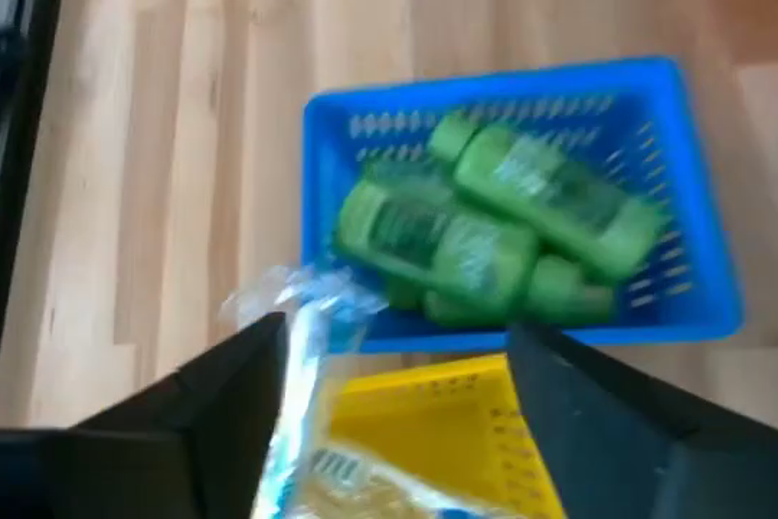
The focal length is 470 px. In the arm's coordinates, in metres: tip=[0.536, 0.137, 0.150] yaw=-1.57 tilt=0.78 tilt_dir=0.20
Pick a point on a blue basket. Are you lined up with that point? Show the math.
Blue basket: pixel (700, 274)
Where the gripper would land, going straight down: (419, 384)
Offset right in the picture ≈ 0.099 m
Offset up in the picture ≈ 0.034 m
Picture right, in the arm's axes = (cos(yaw), sin(yaw)) = (cos(-1.57), sin(-1.57)) = (0.001, -1.000)
Picture up, in the arm's axes = (-sin(yaw), cos(yaw)) = (1.000, 0.001)
Move = offset right × picture right + offset up × picture up = 0.099 × (0.001, -1.000) + 0.034 × (1.000, 0.001) = (0.034, -0.099) m
Target = tip + move = (0.536, 0.137) + (0.034, -0.099) = (0.570, 0.038) m
Distance to move = √(0.034² + (-0.099)²) = 0.105 m
Lined up (within 0.02 m)? 0.105 ≥ 0.02, so no
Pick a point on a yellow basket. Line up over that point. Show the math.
Yellow basket: pixel (434, 441)
Where the gripper would land, going straight down: (419, 384)
Offset right in the picture ≈ 0.002 m
Offset up in the picture ≈ -0.017 m
Picture right, in the arm's axes = (cos(yaw), sin(yaw)) = (cos(-1.57), sin(-1.57)) = (0.001, -1.000)
Picture up, in the arm's axes = (-sin(yaw), cos(yaw)) = (1.000, 0.001)
Move = offset right × picture right + offset up × picture up = 0.002 × (0.001, -1.000) + (-0.017) × (1.000, 0.001) = (-0.017, -0.002) m
Target = tip + move = (0.536, 0.137) + (-0.017, -0.002) = (0.519, 0.135) m
Distance to move = √((-0.017)² + (-0.002)²) = 0.017 m
Lined up already (within 0.02 m)? 0.017 < 0.02, so yes
